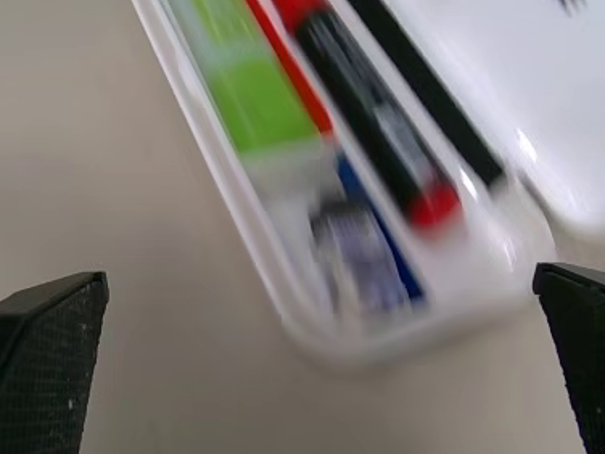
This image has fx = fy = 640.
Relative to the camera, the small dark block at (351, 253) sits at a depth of 0.190m.
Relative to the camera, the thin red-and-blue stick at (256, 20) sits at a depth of 0.226m.
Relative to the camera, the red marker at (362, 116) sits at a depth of 0.211m.
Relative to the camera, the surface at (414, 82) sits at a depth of 0.234m.
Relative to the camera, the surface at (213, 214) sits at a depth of 0.197m.
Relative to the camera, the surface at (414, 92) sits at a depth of 0.233m.
